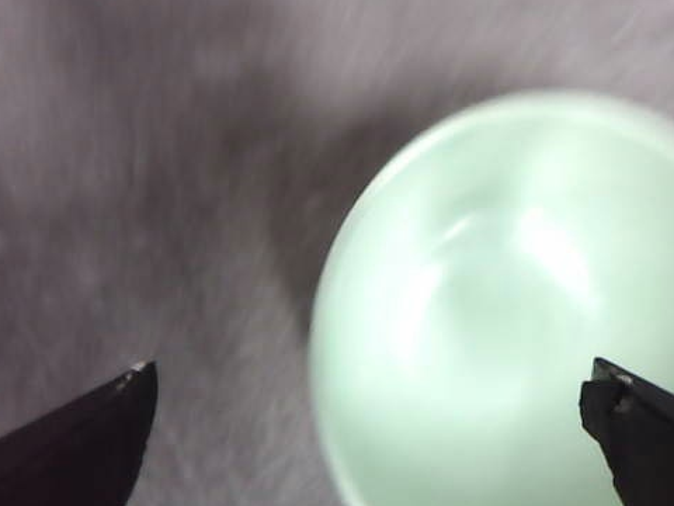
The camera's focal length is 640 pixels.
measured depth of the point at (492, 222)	20.6 centimetres
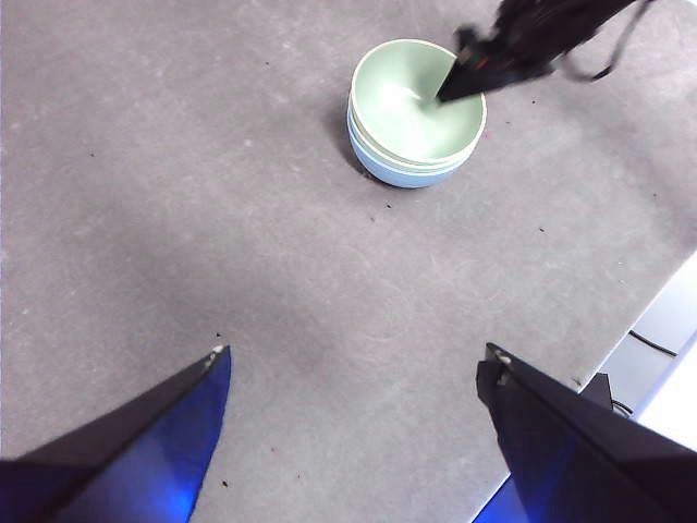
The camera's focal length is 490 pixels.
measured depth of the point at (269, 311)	45.9 centimetres
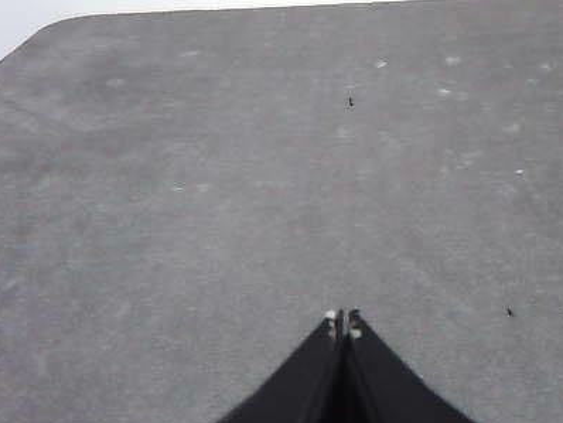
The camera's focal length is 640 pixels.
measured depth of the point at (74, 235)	39.3 centimetres
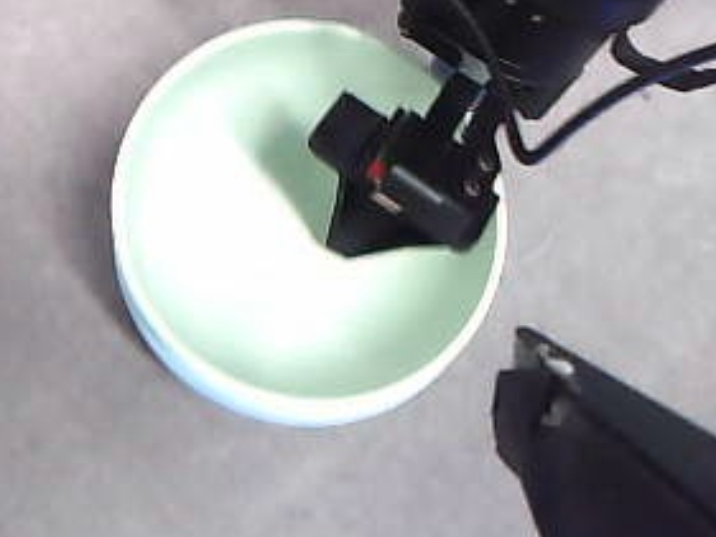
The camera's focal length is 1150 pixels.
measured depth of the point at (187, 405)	45.0 centimetres
